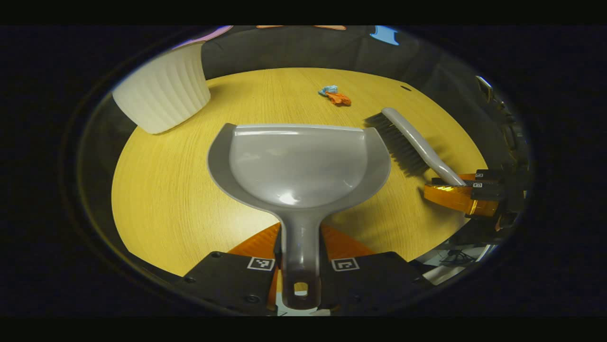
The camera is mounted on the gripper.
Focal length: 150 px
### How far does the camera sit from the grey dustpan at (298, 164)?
about 184 mm

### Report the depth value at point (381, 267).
about 58 mm

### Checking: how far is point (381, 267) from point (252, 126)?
about 220 mm

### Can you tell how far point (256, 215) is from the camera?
about 153 mm

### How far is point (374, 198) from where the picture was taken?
about 170 mm

